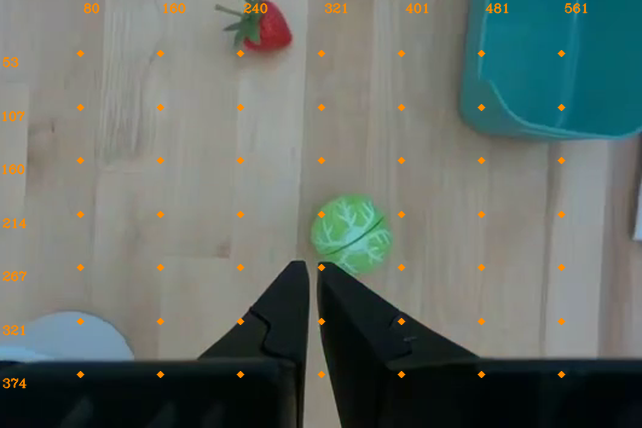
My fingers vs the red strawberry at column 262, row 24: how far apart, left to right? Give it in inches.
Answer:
Roughly 0.9 in to the left for the red strawberry at column 262, row 24.
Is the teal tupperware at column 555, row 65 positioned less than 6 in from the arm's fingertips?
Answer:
No
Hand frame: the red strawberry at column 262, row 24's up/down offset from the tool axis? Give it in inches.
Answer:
Jog 3.3 in up.
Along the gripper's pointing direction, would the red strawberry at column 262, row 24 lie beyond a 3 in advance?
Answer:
Yes
